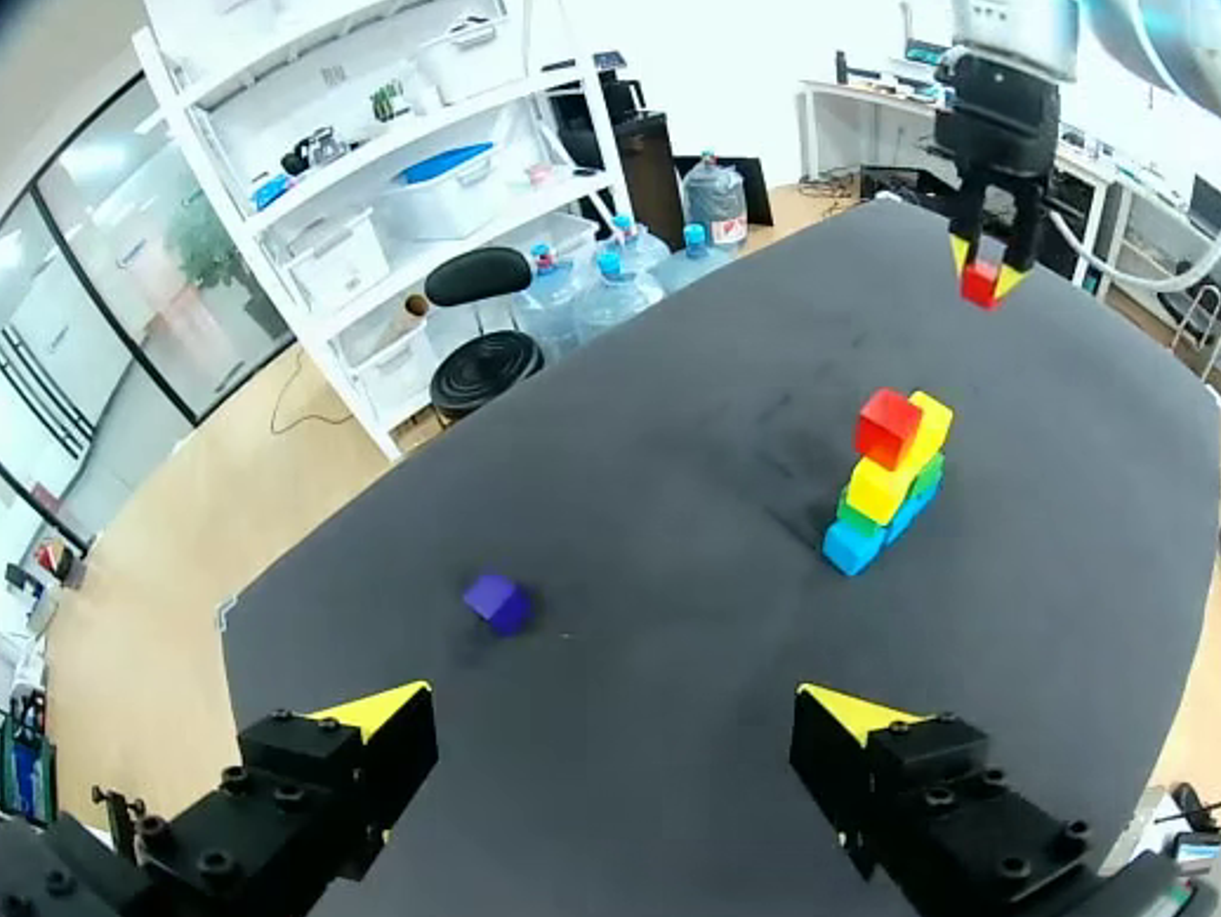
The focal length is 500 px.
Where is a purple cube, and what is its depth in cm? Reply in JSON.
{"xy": [496, 595], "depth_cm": 33.4}
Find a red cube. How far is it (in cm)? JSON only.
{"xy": [887, 418], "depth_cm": 24.1}
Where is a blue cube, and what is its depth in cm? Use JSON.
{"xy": [852, 548], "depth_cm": 29.9}
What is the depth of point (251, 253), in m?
0.907
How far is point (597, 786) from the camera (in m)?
0.273
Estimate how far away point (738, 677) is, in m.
0.295
